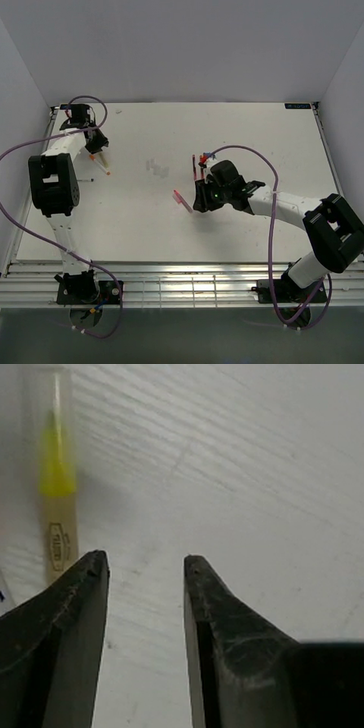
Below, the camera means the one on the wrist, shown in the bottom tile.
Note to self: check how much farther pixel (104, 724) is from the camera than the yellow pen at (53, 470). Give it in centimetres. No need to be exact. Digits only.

5

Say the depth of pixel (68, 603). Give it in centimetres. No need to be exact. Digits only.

10

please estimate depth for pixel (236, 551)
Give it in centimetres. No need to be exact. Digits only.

20

